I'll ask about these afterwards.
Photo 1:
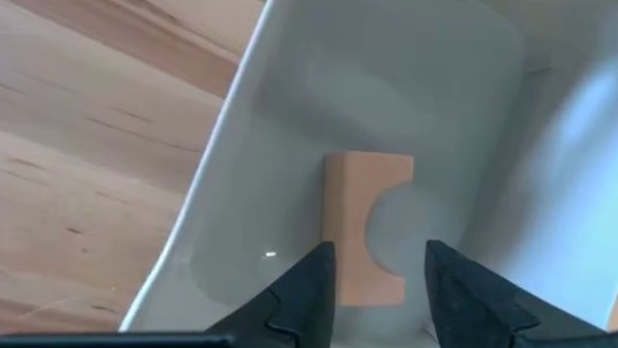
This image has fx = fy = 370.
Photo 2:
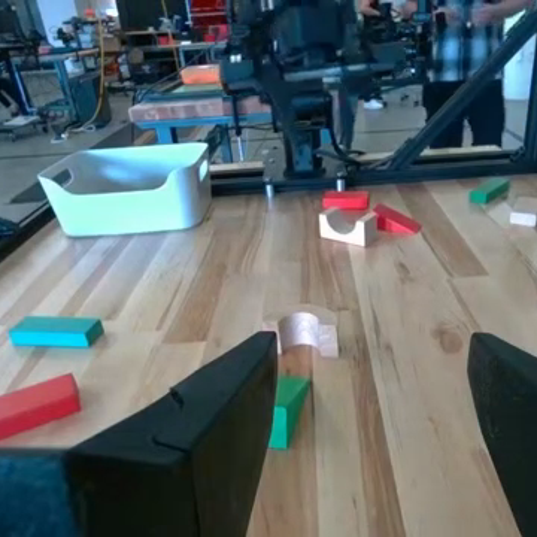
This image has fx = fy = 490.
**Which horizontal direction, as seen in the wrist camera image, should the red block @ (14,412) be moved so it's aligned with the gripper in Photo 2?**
Right.

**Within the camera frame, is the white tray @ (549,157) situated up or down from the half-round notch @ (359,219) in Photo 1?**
Up.

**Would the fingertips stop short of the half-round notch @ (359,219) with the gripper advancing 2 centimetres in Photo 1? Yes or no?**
Yes.

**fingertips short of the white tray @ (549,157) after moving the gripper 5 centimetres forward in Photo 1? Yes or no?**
Yes.

